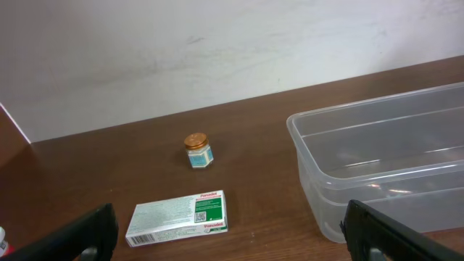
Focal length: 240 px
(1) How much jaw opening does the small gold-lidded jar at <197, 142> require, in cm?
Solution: About 3.7 cm.
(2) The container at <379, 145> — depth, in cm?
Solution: About 32.4 cm.
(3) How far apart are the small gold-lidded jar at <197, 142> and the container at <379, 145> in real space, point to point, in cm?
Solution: About 27.0 cm.
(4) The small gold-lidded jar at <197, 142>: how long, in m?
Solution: About 0.061 m.
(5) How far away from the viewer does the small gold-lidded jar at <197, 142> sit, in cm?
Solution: About 39.0 cm.
